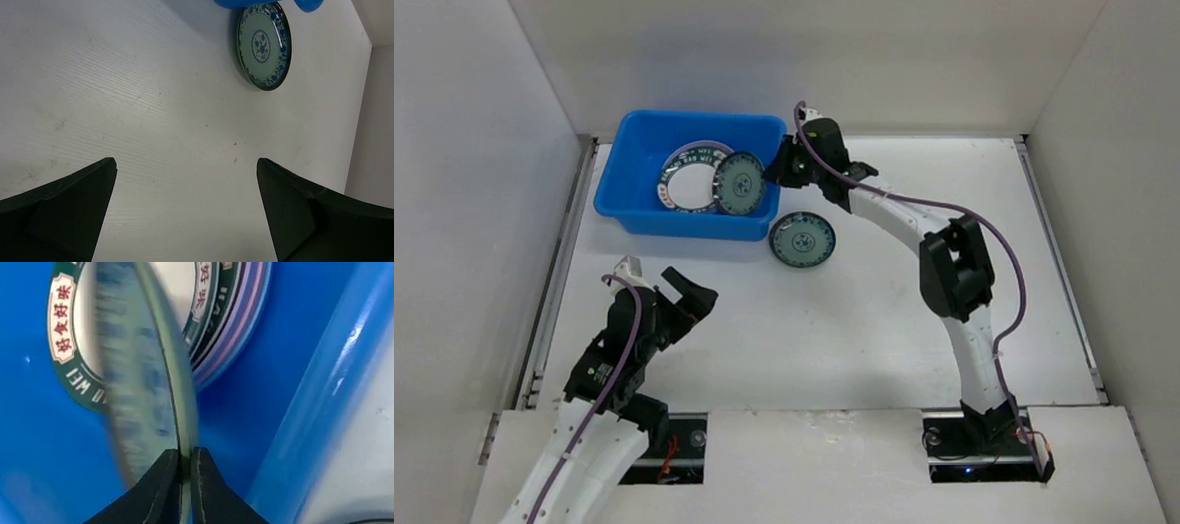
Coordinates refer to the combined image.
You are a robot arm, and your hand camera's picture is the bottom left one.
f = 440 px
Operator: Should the hand be moved left or right to match up with the plastic bin @ (365, 331)? Format: JSON
Robot: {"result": "right"}
Operator: How much farther forward along the gripper's axis is the plastic bin @ (365, 331) than the fingertips, in cm? Format: JSON
Robot: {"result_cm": 2.7}
